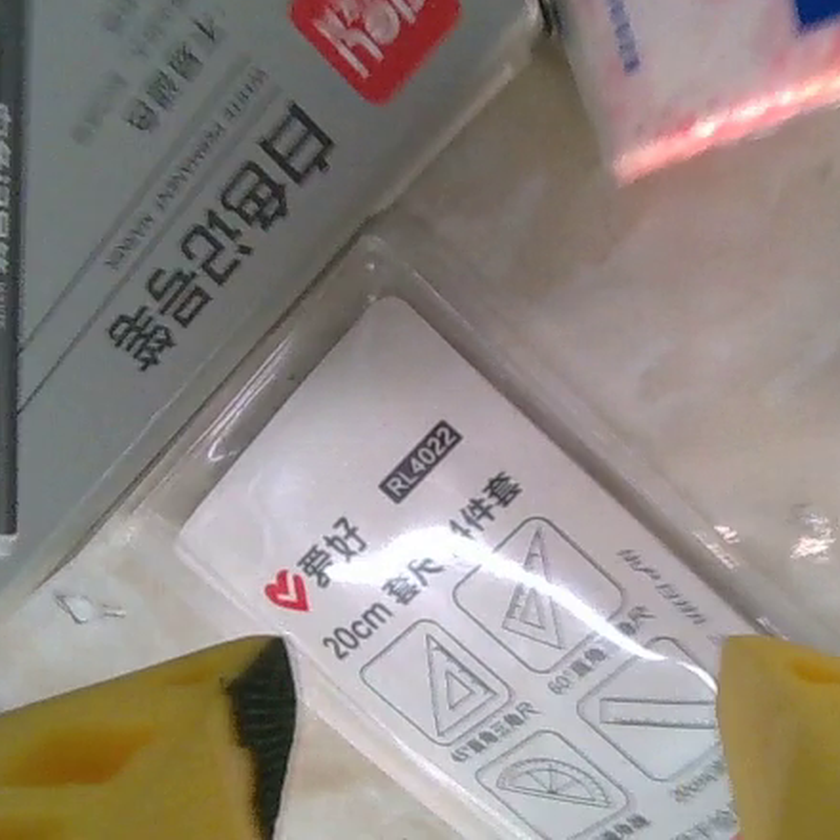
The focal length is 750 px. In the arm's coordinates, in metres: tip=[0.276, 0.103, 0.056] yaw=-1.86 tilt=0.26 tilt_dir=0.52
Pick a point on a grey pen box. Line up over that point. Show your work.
Grey pen box: at (140, 210)
Spot straight below the gripper: (552, 508)
Offset right in the picture ≈ -0.053 m
Offset up in the picture ≈ 0.055 m
Picture right, in the arm's axes = (cos(yaw), sin(yaw)) = (cos(-1.86), sin(-1.86)) = (-0.285, -0.958)
Picture up, in the arm's axes = (-sin(yaw), cos(yaw)) = (0.958, -0.285)
Move = offset right × picture right + offset up × picture up = -0.053 × (-0.285, -0.958) + 0.055 × (0.958, -0.285) = (0.068, 0.035) m
Target = tip + move = (0.276, 0.103) + (0.068, 0.035) = (0.344, 0.138) m
Distance to move = √(0.068² + 0.035²) = 0.076 m
Lined up already (within 0.02 m)? 0.076 ≥ 0.02, so no
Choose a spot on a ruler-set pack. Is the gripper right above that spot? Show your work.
Ruler-set pack: at (462, 554)
Spot straight below the gripper: (552, 508)
Offset right in the picture ≈ -0.018 m
Offset up in the picture ≈ -0.010 m
Picture right, in the arm's axes = (cos(yaw), sin(yaw)) = (cos(-1.86), sin(-1.86)) = (-0.285, -0.958)
Picture up, in the arm's axes = (-sin(yaw), cos(yaw)) = (0.958, -0.285)
Move = offset right × picture right + offset up × picture up = -0.018 × (-0.285, -0.958) + (-0.010) × (0.958, -0.285) = (-0.004, 0.020) m
Target = tip + move = (0.276, 0.103) + (-0.004, 0.020) = (0.272, 0.123) m
Distance to move = √((-0.004)² + 0.020²) = 0.02040 m
Lined up (within 0.02 m)? 0.02040 ≥ 0.02, so no
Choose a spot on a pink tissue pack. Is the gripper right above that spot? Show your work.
Pink tissue pack: at (808, 20)
Spot straight below the gripper: (552, 508)
Offset right in the picture ≈ 0.032 m
Offset up in the picture ≈ 0.077 m
Picture right, in the arm's axes = (cos(yaw), sin(yaw)) = (cos(-1.86), sin(-1.86)) = (-0.285, -0.958)
Picture up, in the arm's axes = (-sin(yaw), cos(yaw)) = (0.958, -0.285)
Move = offset right × picture right + offset up × picture up = 0.032 × (-0.285, -0.958) + 0.077 × (0.958, -0.285) = (0.065, -0.053) m
Target = tip + move = (0.276, 0.103) + (0.065, -0.053) = (0.341, 0.050) m
Distance to move = √(0.065² + (-0.053)²) = 0.084 m
Lined up (within 0.02 m)? 0.084 ≥ 0.02, so no
